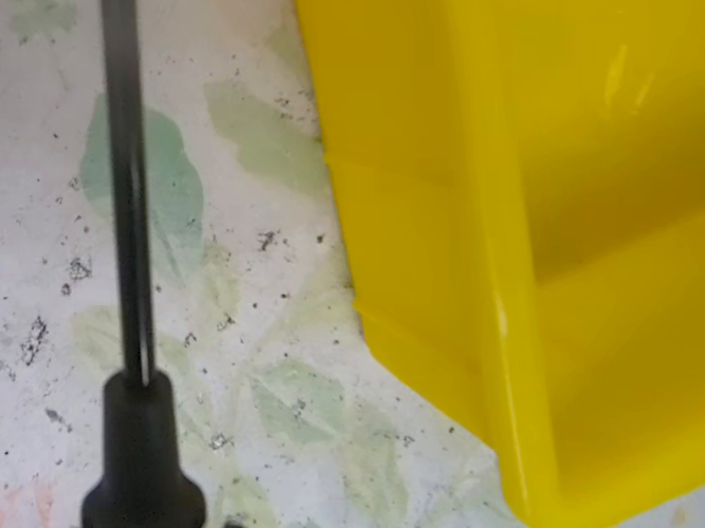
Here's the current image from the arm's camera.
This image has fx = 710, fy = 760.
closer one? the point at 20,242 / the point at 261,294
Closer: the point at 20,242
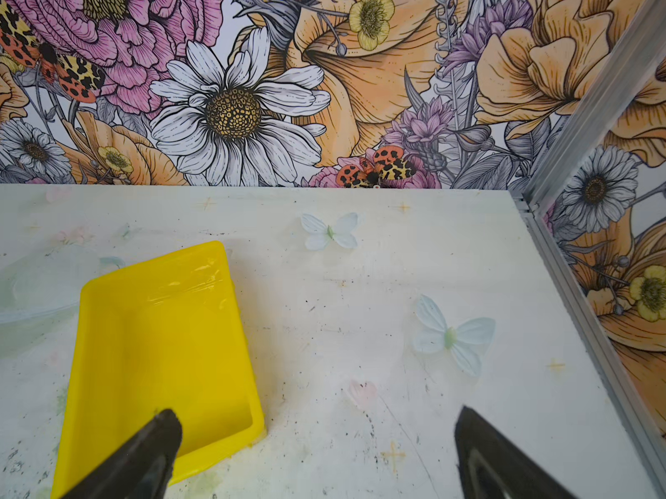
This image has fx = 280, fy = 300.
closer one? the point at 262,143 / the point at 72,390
Closer: the point at 72,390
